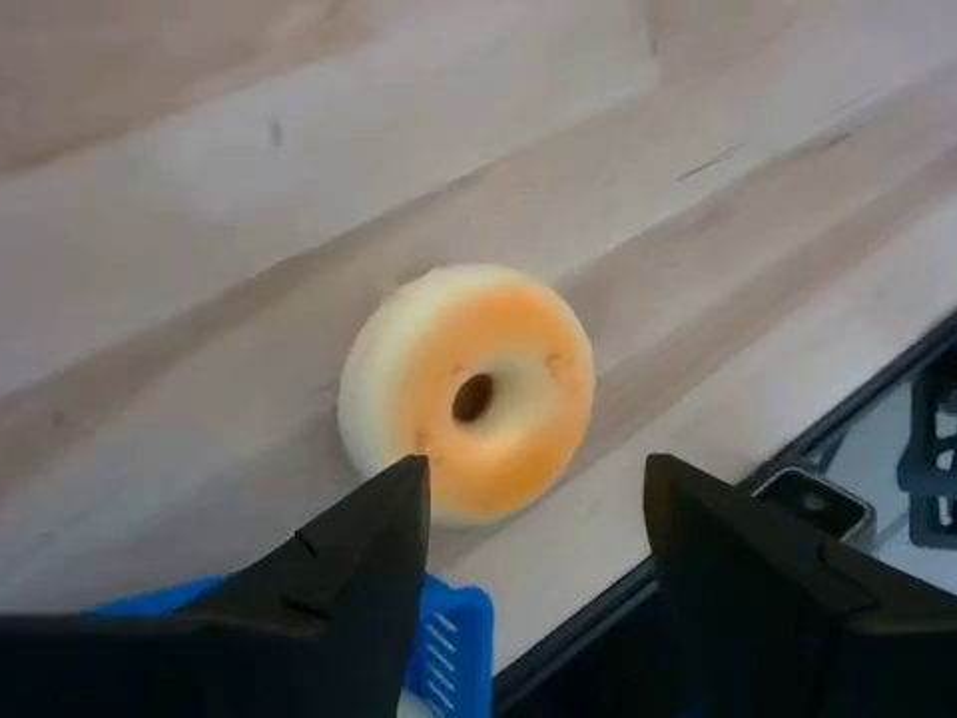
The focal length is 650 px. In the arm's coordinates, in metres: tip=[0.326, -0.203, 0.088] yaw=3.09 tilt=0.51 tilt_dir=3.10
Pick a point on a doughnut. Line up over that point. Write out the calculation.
Doughnut: at (467, 371)
Going straight down, the gripper lands at: (376, 347)
Gap right in the image: about 0.023 m
Gap up in the image: about -0.009 m
Image right, in the arm's axes = (cos(yaw), sin(yaw)) = (cos(3.09), sin(3.09)) = (-0.999, 0.052)
Image up, in the arm's axes = (-sin(yaw), cos(yaw)) = (-0.052, -0.999)
Move = gap right * image right + gap up * image up = 0.023 * (-0.999, 0.052) + (-0.009) * (-0.052, -0.999) = (-0.023, 0.010) m
New position = tip + move = (0.326, -0.203) + (-0.023, 0.010) = (0.303, -0.193) m
Distance to move = sqrt((-0.023)^2 + 0.010^2) = 0.025 m
Already lined up (within 0.02 m)? 0.025 >= 0.02, so no
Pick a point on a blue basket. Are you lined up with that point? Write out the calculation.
Blue basket: at (449, 665)
Going straight down, the gripper lands at: (376, 347)
Gap right in the image: about 0.003 m
Gap up in the image: about -0.082 m
Image right, in the arm's axes = (cos(yaw), sin(yaw)) = (cos(3.09), sin(3.09)) = (-0.999, 0.052)
Image up, in the arm's axes = (-sin(yaw), cos(yaw)) = (-0.052, -0.999)
Move = gap right * image right + gap up * image up = 0.003 * (-0.999, 0.052) + (-0.082) * (-0.052, -0.999) = (0.001, 0.082) m
New position = tip + move = (0.326, -0.203) + (0.001, 0.082) = (0.327, -0.121) m
Distance to move = sqrt(0.001^2 + 0.082^2) = 0.082 m
Lined up (within 0.02 m)? 0.082 >= 0.02, so no
